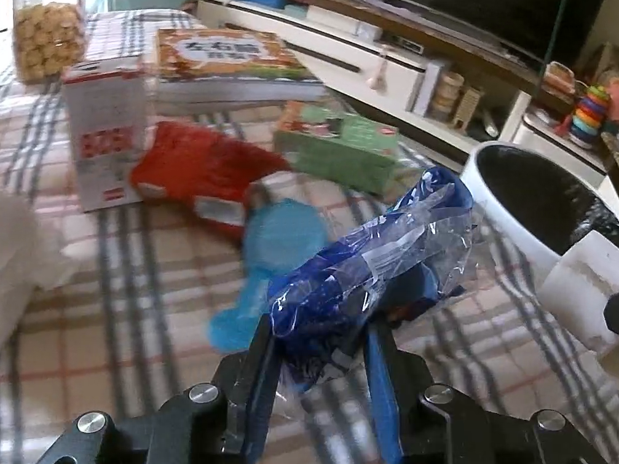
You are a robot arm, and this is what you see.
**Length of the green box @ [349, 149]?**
The longest visible dimension of the green box @ [349, 149] is 8.2 cm.

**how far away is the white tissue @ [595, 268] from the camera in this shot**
Relative to the camera, the white tissue @ [595, 268] sits at a depth of 14.1 cm.

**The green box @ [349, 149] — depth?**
Along the camera's viewing axis, the green box @ [349, 149] is 24.4 cm out.

